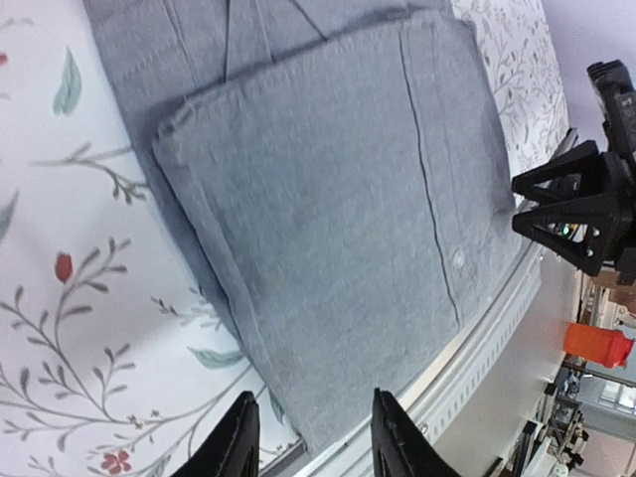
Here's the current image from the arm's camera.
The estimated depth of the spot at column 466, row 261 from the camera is 21.3 cm.
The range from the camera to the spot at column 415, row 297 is 18.6 cm.
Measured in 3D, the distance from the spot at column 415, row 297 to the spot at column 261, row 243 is 9.9 cm.
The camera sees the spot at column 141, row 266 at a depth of 12.1 cm.
